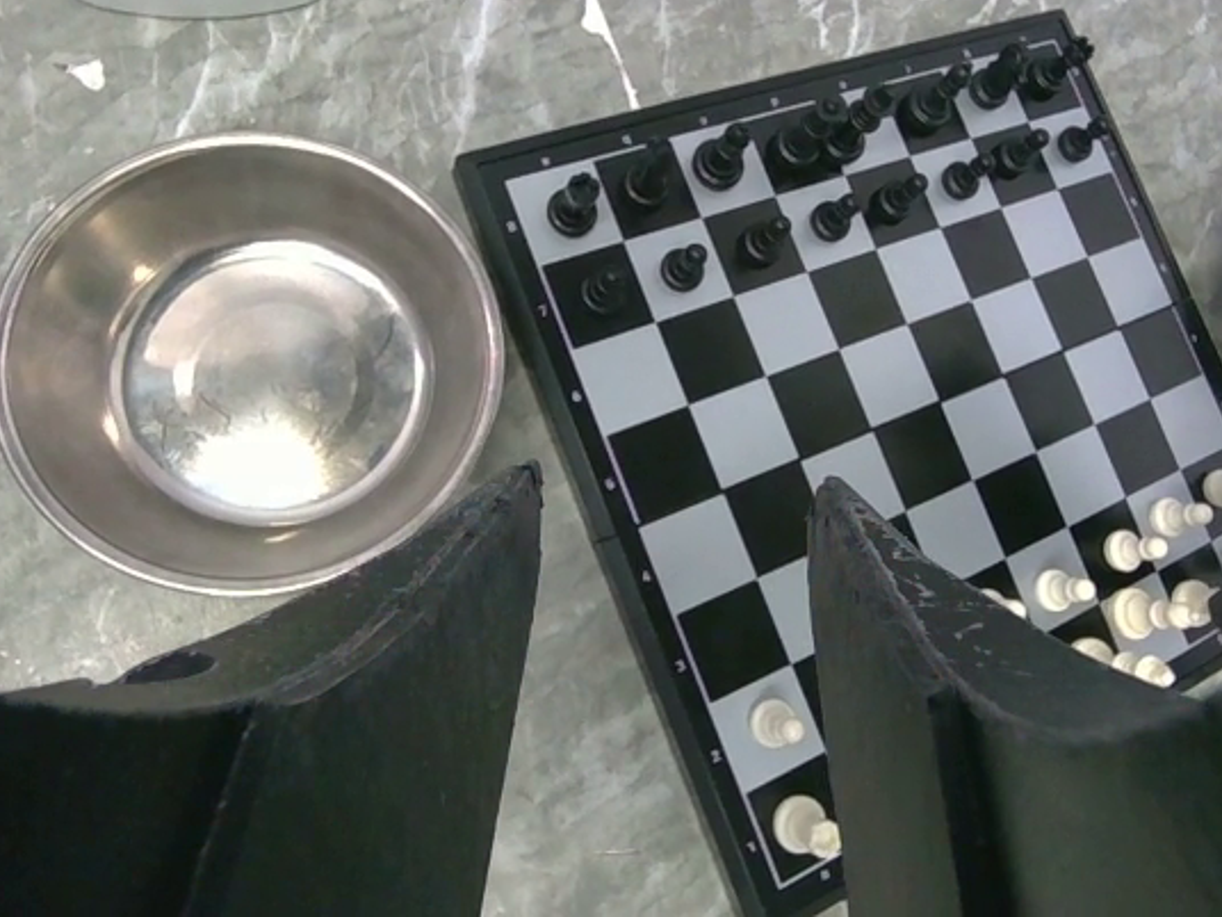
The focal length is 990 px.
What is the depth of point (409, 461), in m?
0.320
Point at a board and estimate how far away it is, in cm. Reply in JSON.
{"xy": [960, 359], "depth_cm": 38.4}
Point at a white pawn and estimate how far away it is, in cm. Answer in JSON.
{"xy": [1061, 587], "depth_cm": 37.1}
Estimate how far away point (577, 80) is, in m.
0.379
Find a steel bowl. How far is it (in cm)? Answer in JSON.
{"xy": [242, 363], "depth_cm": 31.8}
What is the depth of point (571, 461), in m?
0.338
